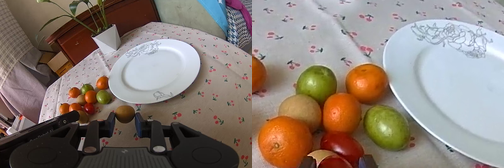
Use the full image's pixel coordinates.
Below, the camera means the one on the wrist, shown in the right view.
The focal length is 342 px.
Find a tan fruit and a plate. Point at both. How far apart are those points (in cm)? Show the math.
Tan fruit: at (300, 113), depth ≈ 21.4 cm
Plate: at (482, 93), depth ≈ 28.9 cm
Offset in the image plane ≈ 15.2 cm
Depth offset = 28.9 - 21.4 = 7.5 cm
Straight-line distance = √(offset in the image plane² + depth offset²) = √(15.2² + 7.5²) = 16.9 cm
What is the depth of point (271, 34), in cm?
31.4
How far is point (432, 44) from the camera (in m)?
0.331
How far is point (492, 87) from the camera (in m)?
0.299
